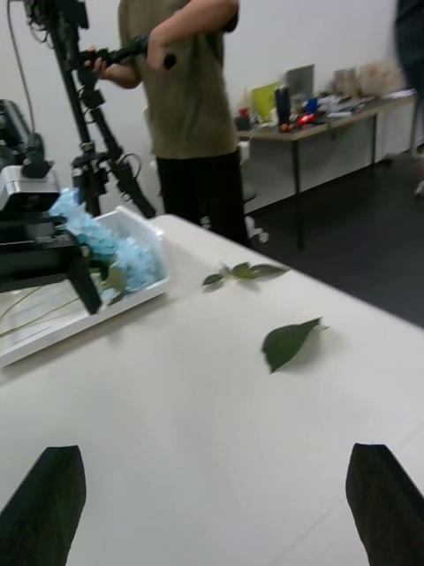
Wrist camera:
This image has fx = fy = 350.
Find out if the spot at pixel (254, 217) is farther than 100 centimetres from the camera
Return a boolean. true
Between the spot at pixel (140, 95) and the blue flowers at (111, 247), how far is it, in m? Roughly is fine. A straight line from the blue flowers at (111, 247) to the spot at pixel (140, 95) would be 1.76 metres long.
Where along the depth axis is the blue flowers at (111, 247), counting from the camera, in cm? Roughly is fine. The blue flowers at (111, 247) lies at roughly 65 centimetres from the camera.
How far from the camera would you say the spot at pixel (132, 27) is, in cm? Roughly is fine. From the viewpoint of this photo, the spot at pixel (132, 27) is 112 centimetres away.
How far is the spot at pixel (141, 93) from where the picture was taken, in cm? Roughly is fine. The spot at pixel (141, 93) appears at a camera distance of 204 centimetres.
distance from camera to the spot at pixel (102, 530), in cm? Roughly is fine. From where the picture was taken, the spot at pixel (102, 530) is about 32 centimetres away.
